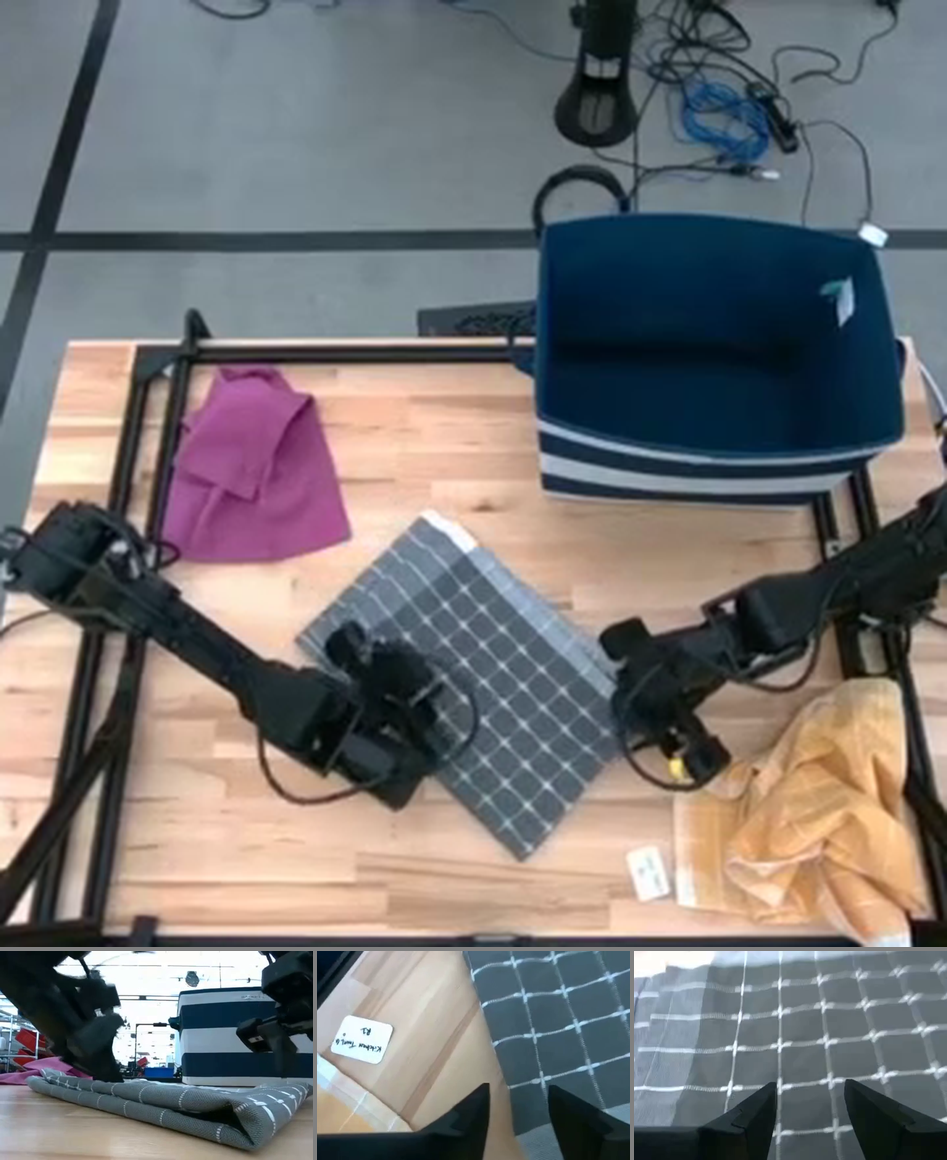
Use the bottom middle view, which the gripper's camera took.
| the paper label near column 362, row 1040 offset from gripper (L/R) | left: 0.129m |
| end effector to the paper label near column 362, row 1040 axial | 0.059m |
